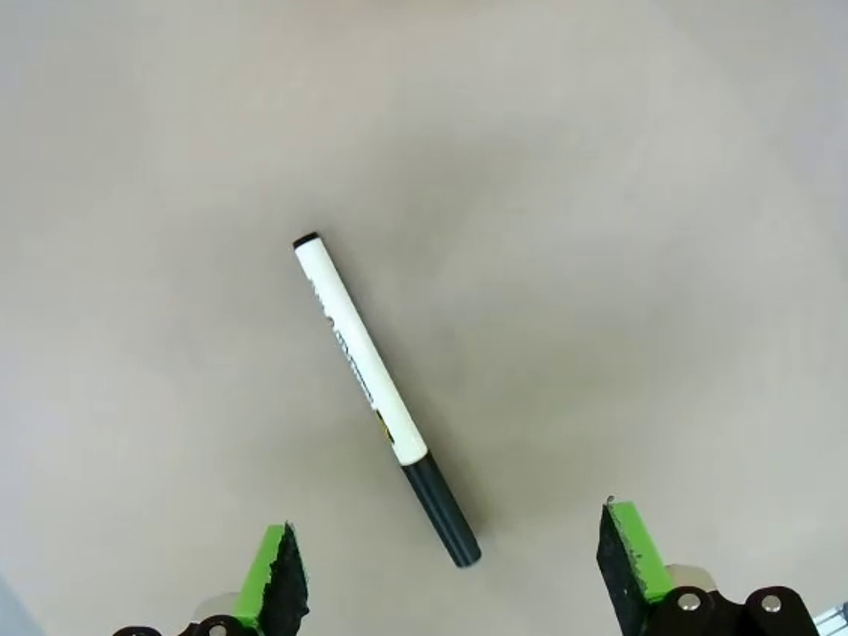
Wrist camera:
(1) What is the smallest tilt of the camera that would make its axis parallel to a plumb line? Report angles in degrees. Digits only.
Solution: 14
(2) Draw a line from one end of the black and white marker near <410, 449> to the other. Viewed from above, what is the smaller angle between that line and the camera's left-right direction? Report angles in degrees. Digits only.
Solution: 64
